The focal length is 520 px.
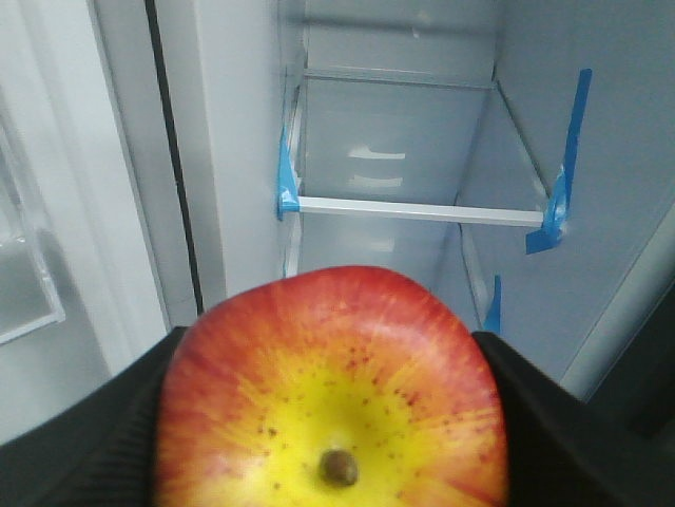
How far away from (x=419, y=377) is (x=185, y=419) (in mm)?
39

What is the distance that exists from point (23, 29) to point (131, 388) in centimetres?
14.2

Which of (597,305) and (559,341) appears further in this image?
(559,341)

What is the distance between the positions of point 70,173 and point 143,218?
0.233 ft

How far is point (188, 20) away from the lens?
0.860ft

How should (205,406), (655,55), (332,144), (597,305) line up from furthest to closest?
(332,144) > (597,305) > (655,55) > (205,406)

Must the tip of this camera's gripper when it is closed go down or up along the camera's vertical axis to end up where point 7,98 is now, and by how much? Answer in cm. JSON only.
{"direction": "up", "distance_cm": 7.6}

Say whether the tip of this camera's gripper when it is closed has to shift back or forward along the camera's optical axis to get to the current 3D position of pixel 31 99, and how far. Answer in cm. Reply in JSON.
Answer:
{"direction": "forward", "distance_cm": 6.2}

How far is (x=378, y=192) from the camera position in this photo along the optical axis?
3.100 feet

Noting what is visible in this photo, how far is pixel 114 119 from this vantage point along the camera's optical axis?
0.231m

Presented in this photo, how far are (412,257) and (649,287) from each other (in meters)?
0.626

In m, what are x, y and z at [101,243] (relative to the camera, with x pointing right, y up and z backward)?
(-0.108, -0.003, -0.241)

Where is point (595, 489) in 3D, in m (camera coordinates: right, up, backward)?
(0.037, -0.036, -0.075)

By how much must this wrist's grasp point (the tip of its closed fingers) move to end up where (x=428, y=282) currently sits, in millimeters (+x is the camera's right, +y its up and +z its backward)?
(194, -65, -975)

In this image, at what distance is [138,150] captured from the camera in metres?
0.256

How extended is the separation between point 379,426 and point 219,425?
0.025m

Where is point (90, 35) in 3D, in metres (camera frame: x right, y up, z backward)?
(-0.095, 0.078, -0.203)

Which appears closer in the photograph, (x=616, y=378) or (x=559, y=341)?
(x=616, y=378)

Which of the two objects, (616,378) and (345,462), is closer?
(345,462)

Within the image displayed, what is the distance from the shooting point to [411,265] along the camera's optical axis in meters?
1.063

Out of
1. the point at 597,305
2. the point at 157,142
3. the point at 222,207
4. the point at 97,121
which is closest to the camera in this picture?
the point at 97,121

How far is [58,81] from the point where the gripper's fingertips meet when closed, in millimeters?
153

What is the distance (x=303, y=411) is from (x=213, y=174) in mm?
273

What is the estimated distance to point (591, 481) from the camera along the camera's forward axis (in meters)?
0.074

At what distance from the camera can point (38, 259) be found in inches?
7.80

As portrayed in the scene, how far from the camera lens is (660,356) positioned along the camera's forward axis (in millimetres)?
439

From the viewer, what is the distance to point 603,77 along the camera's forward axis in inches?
19.47
